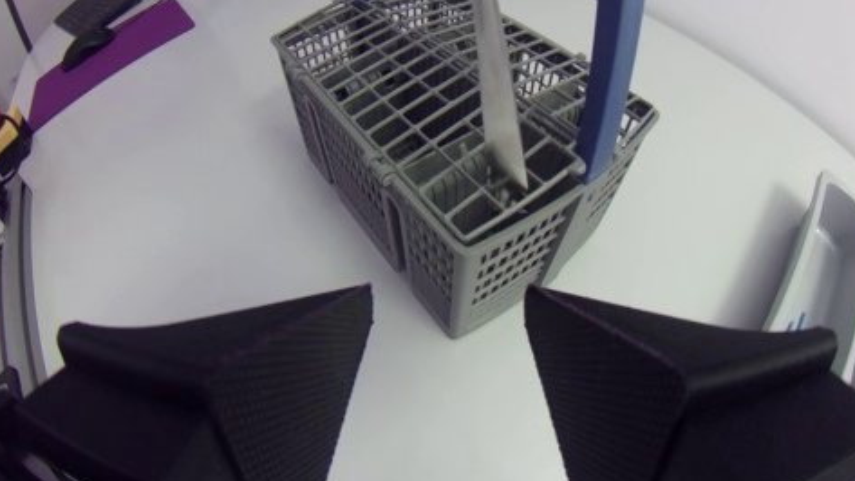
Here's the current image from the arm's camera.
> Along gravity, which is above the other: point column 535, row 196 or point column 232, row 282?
point column 535, row 196
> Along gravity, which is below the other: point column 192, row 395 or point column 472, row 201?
point column 472, row 201
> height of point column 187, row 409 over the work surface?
0.199 meters
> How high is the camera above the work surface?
0.253 meters
